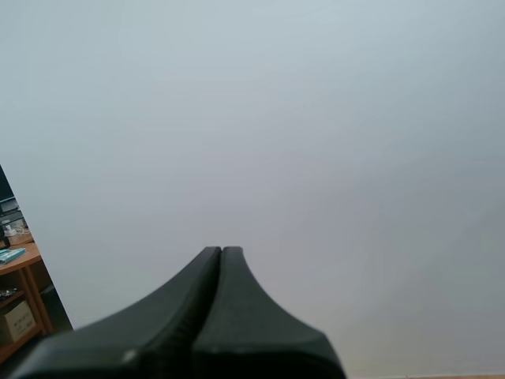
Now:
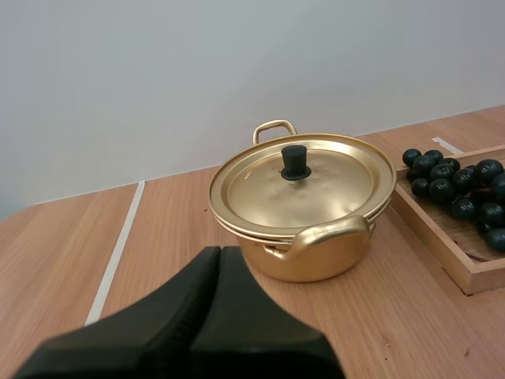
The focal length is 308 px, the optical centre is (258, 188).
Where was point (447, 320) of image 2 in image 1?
out of view
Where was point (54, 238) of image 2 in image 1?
out of view
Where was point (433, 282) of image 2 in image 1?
out of view
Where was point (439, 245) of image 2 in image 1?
out of view
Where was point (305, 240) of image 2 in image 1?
out of view
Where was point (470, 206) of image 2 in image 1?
out of view
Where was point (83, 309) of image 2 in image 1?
out of view
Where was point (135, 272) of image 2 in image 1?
out of view
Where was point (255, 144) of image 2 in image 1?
out of view
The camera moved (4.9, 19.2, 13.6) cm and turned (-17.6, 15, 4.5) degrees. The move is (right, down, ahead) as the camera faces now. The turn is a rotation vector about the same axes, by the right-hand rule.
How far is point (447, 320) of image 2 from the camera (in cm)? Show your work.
Match in image 1: out of view, so can't triangulate
Estimated depth ≈ 22.3 cm
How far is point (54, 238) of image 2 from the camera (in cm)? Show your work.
Match in image 1: out of view, so can't triangulate
Estimated depth ≈ 40.7 cm
